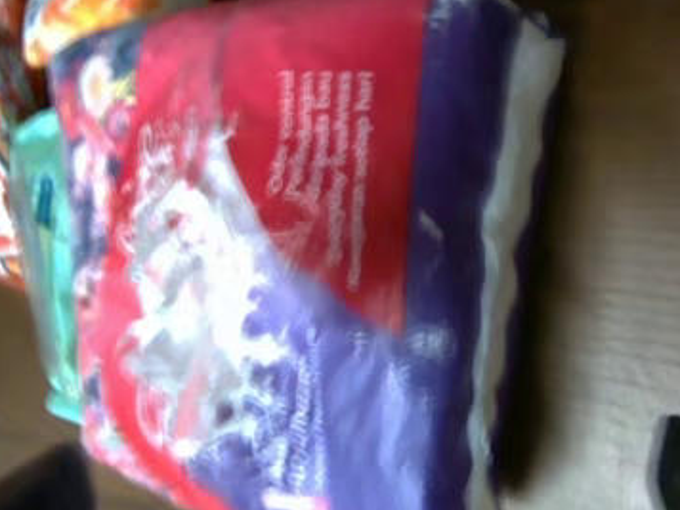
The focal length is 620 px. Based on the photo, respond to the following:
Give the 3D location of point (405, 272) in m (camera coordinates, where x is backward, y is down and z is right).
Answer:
(-0.102, 0.003, 0.011)

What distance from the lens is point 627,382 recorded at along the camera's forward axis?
13.8 centimetres

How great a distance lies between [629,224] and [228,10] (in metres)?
0.094

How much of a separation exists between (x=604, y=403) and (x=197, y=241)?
0.099m

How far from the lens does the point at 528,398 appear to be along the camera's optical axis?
0.503 ft

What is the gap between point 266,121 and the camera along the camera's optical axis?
0.359 feet

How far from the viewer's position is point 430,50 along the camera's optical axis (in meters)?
0.095

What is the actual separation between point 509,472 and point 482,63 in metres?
0.109

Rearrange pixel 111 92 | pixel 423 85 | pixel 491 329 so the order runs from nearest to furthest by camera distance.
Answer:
pixel 423 85, pixel 491 329, pixel 111 92

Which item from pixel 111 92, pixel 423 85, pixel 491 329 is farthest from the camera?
pixel 111 92

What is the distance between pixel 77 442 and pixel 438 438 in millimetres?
244

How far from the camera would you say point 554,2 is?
13.4 cm

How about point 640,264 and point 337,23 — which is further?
point 640,264

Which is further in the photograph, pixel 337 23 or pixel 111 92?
pixel 111 92

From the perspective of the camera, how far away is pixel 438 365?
0.106m

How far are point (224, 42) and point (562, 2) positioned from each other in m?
0.073

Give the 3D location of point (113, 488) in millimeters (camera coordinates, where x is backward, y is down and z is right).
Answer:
(-286, 107, -104)

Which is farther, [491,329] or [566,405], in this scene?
[566,405]

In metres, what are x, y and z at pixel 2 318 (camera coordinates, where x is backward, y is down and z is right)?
(-0.325, 0.033, -0.175)

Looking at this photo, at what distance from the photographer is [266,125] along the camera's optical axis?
0.110 m

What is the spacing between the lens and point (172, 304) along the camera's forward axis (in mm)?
131

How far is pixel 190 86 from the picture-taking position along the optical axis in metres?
0.121

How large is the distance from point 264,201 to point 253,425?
0.045 meters
